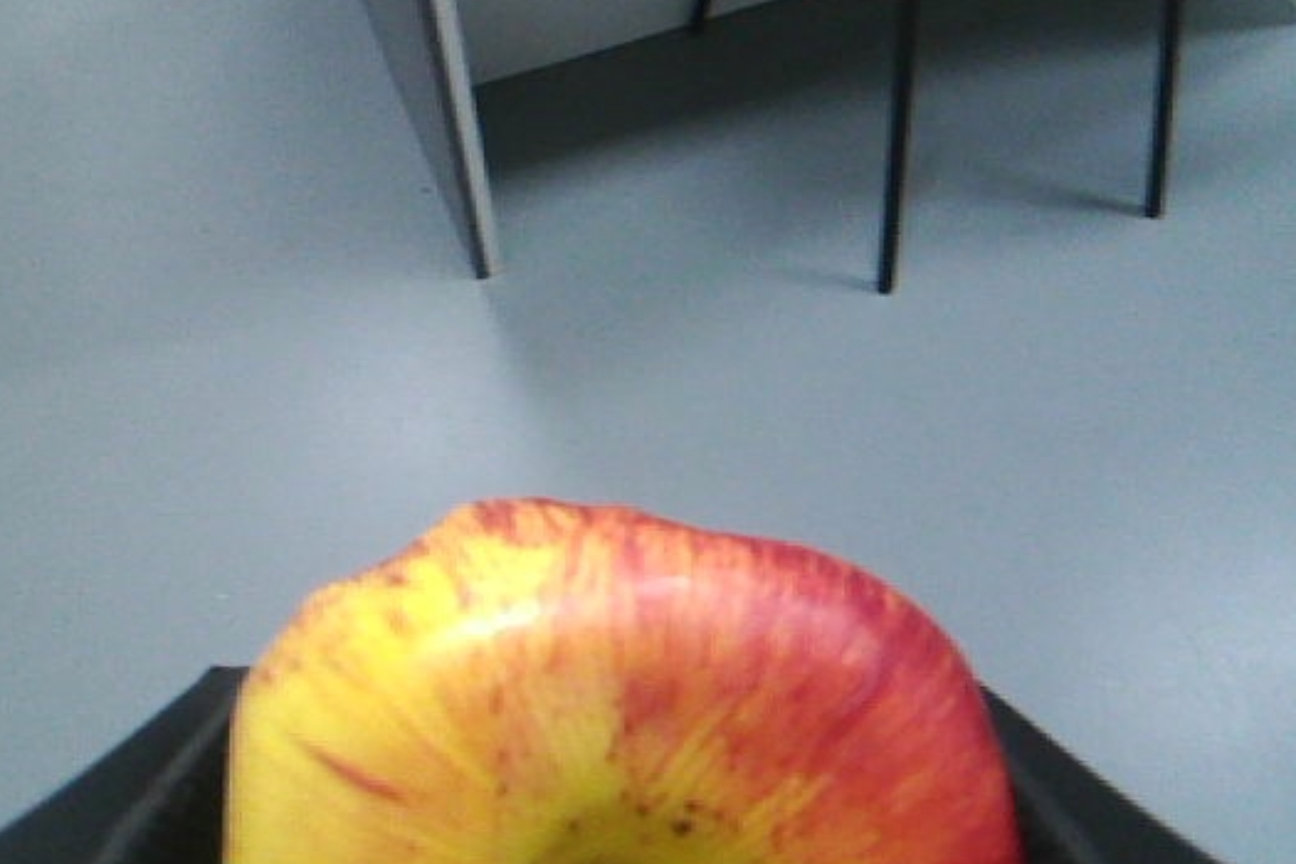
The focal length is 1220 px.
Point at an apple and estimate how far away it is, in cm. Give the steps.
Pixel: (630, 820)
Edges: (228, 793), (1010, 793)
Apparent size = 1010 - 228 = 782 px
Actual size ≈ 5.7 cm
Depth = focal length * actual size / apparent size = 1220 * 5.7 / 782 = 8.9 cm
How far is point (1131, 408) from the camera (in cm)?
136.9
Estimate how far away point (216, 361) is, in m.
1.45
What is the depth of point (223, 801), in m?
0.10
